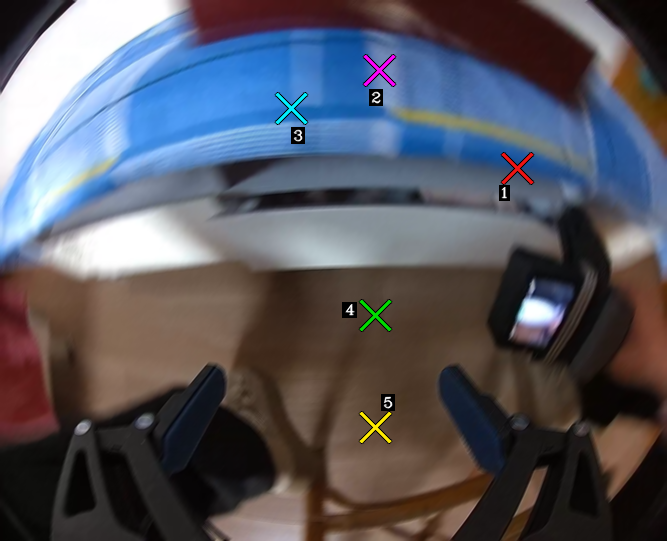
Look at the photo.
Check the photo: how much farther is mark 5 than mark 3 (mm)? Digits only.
337
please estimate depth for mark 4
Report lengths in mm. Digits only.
490
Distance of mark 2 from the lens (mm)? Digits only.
89
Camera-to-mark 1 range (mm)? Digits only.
110
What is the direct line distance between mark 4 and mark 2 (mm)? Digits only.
437
